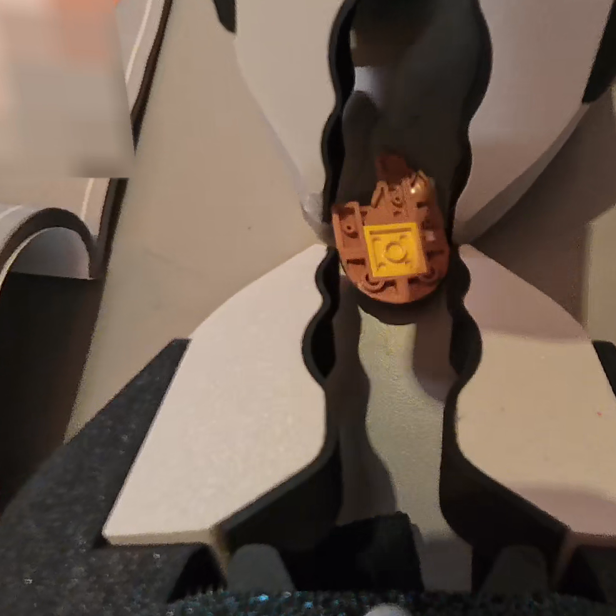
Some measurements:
For the log: distance between the spot at pixel [203, 291] and the spot at pixel [335, 287]? [centimeters] Number only.
5.9
Measure how far the spot at pixel [436, 99] and the spot at pixel [63, 410] are from each other. [centimeters] Number only.
15.2
When you look at this picture and think about how far things are from the camera, which would you say is nearer, the spot at pixel [388, 214] or the spot at pixel [203, 291]?
spot at pixel [388, 214]
Distance of the spot at pixel [335, 287] from the lens? [centimeters] Number only.
12.1
